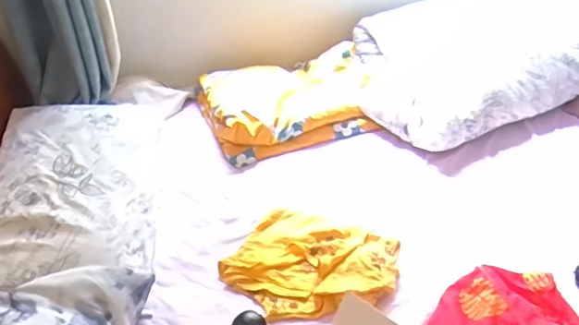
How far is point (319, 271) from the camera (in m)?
1.097
